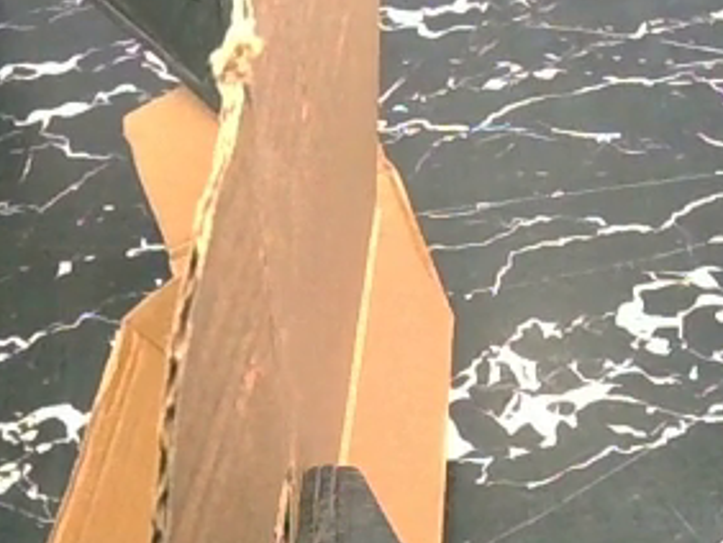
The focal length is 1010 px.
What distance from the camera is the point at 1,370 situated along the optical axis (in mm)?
384

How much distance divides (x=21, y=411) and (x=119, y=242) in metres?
0.083

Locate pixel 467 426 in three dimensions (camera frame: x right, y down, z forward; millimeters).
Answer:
(36, 53, 340)

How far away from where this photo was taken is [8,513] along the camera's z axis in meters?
0.343

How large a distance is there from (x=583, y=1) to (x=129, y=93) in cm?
21.0

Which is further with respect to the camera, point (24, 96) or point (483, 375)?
point (24, 96)

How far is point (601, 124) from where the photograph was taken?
0.419 m

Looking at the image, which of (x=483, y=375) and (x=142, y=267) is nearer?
(x=483, y=375)

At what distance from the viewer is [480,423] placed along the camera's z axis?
0.340 m

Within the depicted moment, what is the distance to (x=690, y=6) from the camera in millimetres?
456

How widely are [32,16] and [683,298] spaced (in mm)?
354

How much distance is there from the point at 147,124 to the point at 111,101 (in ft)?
0.464

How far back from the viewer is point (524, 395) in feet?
1.129

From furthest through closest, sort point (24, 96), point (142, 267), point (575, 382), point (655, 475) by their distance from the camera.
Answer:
point (24, 96), point (142, 267), point (575, 382), point (655, 475)

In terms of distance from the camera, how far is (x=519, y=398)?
344 millimetres

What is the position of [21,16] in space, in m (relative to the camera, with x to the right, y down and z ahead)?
(-0.173, -0.129, 0.526)

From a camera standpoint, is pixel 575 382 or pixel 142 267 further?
pixel 142 267

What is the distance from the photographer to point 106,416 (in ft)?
0.980

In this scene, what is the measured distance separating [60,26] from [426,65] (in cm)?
19.2

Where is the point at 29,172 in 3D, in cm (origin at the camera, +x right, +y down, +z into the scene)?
(-14.7, -4.3, 45.1)

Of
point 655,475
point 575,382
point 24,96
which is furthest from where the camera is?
point 24,96

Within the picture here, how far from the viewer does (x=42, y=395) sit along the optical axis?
14.71 inches

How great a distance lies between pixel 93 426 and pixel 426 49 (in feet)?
0.806
